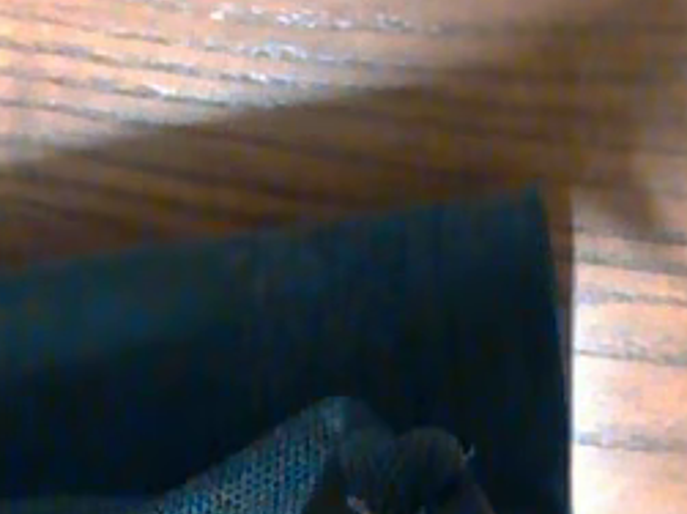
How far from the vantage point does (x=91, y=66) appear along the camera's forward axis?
0.16 metres

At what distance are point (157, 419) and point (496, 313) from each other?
2.67 inches

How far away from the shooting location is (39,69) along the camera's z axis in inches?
6.51

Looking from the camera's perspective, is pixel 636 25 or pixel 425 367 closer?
pixel 636 25

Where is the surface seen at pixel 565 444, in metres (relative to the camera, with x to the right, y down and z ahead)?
(0.040, 0.034, 0.162)

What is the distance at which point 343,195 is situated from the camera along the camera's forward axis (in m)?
0.16

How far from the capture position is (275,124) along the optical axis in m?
0.16

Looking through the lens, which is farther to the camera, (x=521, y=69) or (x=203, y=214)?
(x=203, y=214)

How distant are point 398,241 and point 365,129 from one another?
2.1 centimetres

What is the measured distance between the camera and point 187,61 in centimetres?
15.8

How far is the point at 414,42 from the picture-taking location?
14.7cm

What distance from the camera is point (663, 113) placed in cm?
14.2

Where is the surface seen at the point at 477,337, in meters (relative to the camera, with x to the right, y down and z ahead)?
(0.024, 0.014, 0.157)

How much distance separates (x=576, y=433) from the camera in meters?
0.17

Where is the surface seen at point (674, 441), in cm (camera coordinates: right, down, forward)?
(6.0, 3.3, 16.1)

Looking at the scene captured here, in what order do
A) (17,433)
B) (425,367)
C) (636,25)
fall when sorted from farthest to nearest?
1. (17,433)
2. (425,367)
3. (636,25)

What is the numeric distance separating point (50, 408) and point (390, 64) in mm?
94

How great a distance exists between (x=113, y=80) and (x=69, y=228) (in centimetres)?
3.1

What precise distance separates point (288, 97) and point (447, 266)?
41 mm

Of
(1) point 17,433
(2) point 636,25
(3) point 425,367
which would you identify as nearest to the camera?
(2) point 636,25

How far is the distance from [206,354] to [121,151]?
41mm

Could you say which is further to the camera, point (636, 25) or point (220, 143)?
point (220, 143)

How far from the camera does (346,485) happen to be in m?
0.09
